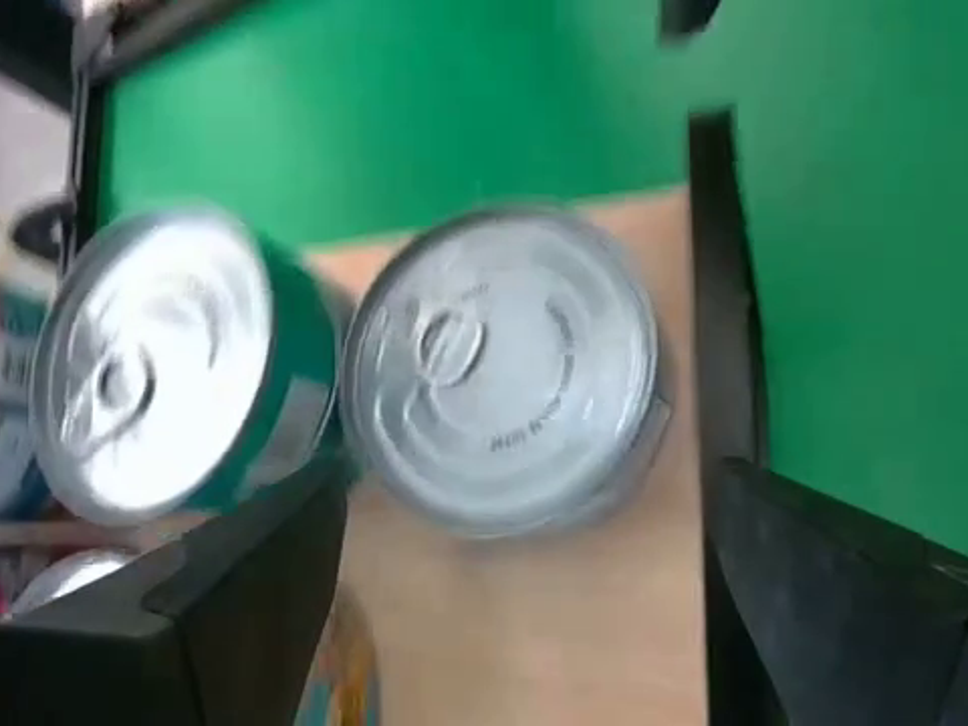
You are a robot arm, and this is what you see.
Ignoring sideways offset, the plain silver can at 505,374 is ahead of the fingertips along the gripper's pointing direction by 5.0 centimeters.
